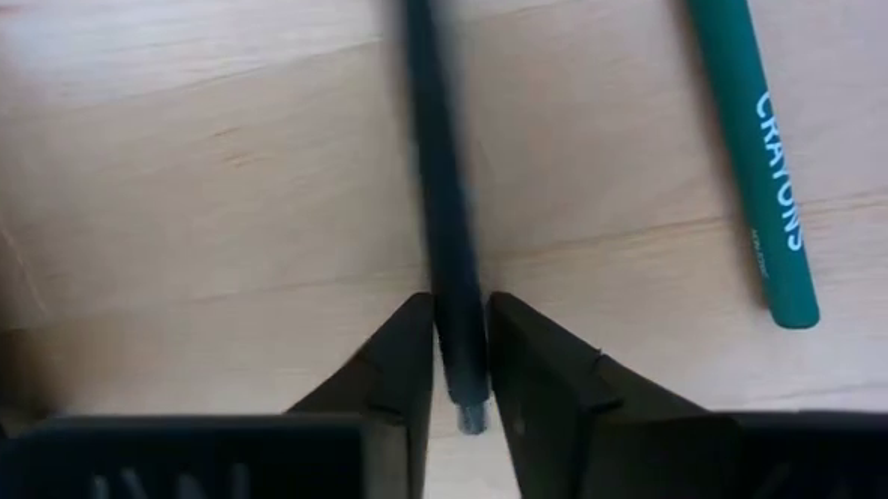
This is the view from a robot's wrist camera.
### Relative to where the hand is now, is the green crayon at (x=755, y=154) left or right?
right

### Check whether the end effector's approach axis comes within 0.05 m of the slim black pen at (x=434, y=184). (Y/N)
Y

